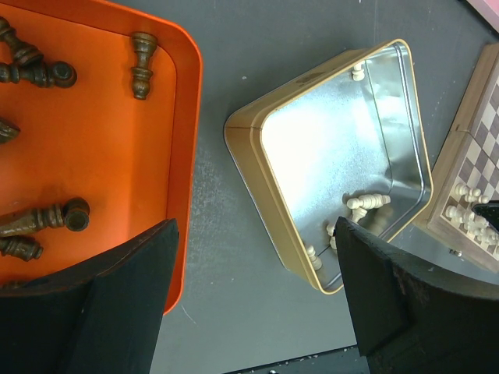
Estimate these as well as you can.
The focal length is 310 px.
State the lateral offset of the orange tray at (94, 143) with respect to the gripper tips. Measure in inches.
left: 4.4
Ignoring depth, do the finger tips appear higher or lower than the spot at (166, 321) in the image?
higher
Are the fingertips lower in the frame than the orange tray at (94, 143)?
yes
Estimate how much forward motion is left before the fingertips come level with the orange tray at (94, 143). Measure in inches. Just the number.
3.0
